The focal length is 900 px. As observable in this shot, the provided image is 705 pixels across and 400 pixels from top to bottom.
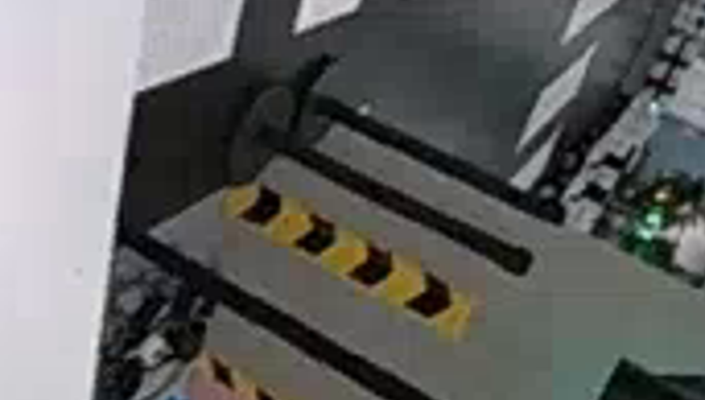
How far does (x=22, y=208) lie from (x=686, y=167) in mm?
14922

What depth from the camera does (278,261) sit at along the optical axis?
8.914 feet

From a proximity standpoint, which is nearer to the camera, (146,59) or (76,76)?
(76,76)

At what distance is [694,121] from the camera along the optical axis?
1421.8 cm

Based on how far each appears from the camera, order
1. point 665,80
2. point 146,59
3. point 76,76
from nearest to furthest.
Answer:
point 76,76 < point 146,59 < point 665,80

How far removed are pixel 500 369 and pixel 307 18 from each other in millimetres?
1147

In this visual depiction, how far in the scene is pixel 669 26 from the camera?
45.337ft

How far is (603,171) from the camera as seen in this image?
10.029 metres

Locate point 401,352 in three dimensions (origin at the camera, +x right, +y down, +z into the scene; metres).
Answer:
(0.142, 0.442, 2.606)

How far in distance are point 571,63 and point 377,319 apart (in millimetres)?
5654

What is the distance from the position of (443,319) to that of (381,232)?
361 mm

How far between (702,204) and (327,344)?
1011.3 cm

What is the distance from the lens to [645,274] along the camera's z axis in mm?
2968

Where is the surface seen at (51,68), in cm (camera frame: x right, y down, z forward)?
(-17.9, -7.9, 52.8)

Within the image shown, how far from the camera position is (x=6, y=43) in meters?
0.488

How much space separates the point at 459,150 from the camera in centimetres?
532.6

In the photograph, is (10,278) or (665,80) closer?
(10,278)

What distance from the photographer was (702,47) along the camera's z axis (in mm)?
13895

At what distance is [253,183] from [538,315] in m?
0.928

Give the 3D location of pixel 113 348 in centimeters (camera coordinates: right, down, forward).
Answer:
(-65.5, 40.7, 244.6)

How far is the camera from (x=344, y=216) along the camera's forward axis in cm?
272.8

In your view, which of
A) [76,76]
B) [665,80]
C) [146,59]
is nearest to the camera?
[76,76]
